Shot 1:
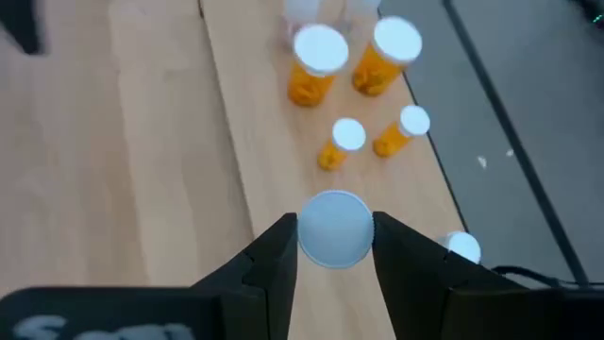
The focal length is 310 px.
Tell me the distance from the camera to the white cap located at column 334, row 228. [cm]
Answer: 10.3 cm
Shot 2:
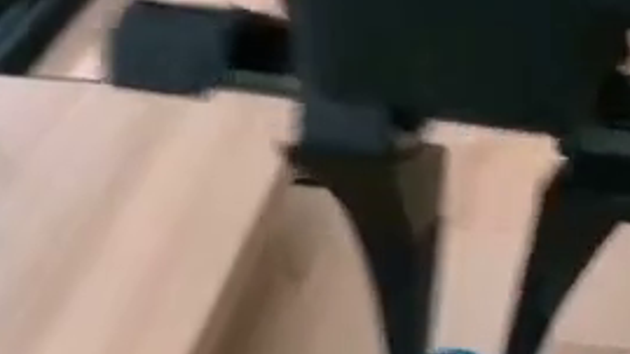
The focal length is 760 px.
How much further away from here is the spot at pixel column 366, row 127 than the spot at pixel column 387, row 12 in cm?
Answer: 4.2 cm
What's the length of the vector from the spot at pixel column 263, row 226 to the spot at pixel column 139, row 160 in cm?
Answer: 6.4 cm
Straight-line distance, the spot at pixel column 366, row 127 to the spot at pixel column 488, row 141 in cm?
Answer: 19.6 cm
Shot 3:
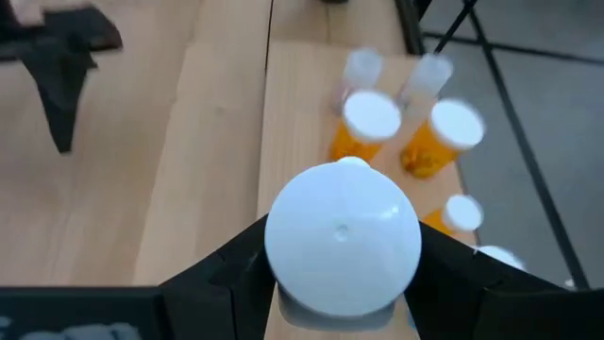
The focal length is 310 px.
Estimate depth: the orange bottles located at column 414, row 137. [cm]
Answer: 27.5 cm
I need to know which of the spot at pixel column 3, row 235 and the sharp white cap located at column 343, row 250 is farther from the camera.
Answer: the spot at pixel column 3, row 235
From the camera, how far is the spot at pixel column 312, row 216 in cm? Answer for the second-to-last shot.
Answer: 33.8 cm
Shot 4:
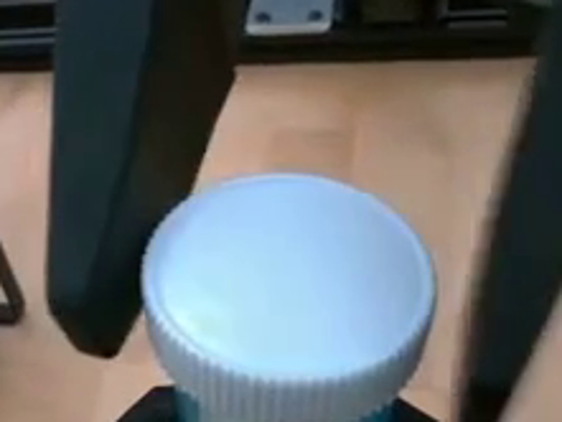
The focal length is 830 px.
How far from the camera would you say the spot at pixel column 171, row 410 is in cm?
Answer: 9.5 cm
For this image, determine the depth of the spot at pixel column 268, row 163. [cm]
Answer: 43.2 cm
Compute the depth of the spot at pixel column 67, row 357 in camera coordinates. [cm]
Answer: 34.1 cm
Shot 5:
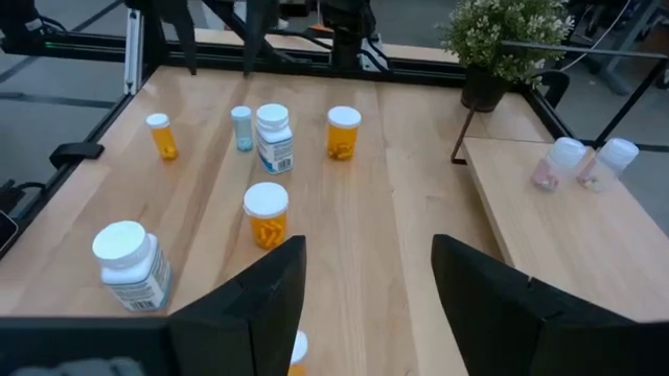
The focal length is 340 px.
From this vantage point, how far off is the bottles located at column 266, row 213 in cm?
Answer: 32.8 cm
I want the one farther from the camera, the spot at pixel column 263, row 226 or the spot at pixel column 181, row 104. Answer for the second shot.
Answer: the spot at pixel column 181, row 104
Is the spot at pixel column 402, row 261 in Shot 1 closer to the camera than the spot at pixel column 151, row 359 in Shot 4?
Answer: yes
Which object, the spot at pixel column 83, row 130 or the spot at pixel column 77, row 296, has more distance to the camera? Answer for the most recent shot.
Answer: the spot at pixel column 83, row 130
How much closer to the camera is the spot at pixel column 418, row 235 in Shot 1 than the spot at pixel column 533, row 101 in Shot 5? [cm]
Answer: 55.7 cm
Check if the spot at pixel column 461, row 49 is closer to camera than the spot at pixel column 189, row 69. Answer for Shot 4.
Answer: no
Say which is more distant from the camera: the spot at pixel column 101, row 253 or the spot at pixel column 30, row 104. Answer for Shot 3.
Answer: the spot at pixel column 30, row 104
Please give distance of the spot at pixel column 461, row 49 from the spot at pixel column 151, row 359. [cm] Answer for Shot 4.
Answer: 26.4 cm
